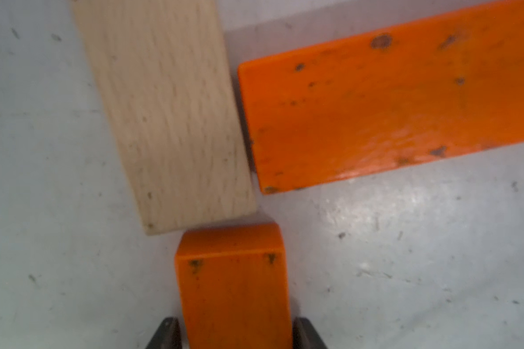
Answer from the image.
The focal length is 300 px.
- How much lateral travel brings the tool tip in line with the long orange block at (441, 89)?
A. right 4 cm B. left 4 cm
- A. right 4 cm
- Am I to the right of the plain wooden block at (157, 71), meaning I should slide left?
A. No B. Yes
- B. Yes
- Gripper needs to face the short orange block at (233, 278). What's the shift across and up/down?
A. right 0 cm and down 3 cm B. right 0 cm and up 3 cm
- B. right 0 cm and up 3 cm
